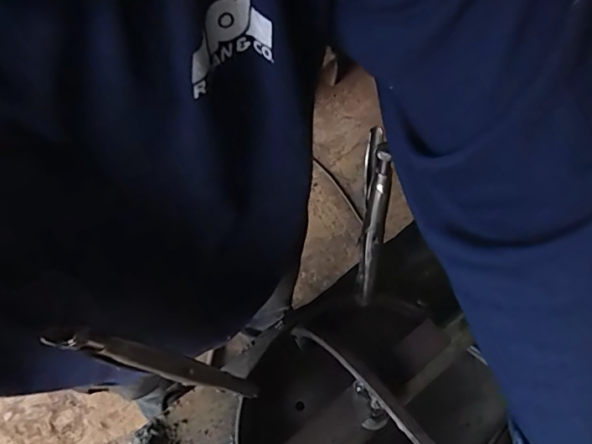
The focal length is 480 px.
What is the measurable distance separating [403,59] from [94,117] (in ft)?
0.44

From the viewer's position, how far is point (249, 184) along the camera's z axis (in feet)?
0.94

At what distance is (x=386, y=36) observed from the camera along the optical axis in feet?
0.67

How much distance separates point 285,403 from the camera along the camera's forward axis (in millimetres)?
414

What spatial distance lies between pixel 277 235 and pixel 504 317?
182 mm

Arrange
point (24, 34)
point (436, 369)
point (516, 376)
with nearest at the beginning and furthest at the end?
point (24, 34) < point (516, 376) < point (436, 369)

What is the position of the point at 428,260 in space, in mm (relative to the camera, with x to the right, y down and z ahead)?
(138, 39, 481)

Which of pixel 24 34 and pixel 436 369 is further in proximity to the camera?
pixel 436 369

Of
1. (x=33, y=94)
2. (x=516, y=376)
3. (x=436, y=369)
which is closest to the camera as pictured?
(x=33, y=94)

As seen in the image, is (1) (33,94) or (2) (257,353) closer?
(1) (33,94)

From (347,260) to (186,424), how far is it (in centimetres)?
98.6

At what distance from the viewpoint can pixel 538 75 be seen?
0.565 feet

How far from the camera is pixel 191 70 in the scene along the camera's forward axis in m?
0.20

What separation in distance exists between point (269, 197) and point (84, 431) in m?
1.12

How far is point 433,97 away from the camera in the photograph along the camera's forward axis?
0.20 m

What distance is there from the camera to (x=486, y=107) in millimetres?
186

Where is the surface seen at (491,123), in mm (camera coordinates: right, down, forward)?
(81, -41, 188)

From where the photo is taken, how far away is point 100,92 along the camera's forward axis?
208 mm

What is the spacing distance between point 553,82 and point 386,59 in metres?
0.07

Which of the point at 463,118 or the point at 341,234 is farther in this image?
the point at 341,234

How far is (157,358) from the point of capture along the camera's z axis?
1.006 ft

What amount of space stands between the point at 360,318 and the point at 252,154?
225 mm

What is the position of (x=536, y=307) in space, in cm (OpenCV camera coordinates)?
(12.4, 4.3, 23.1)
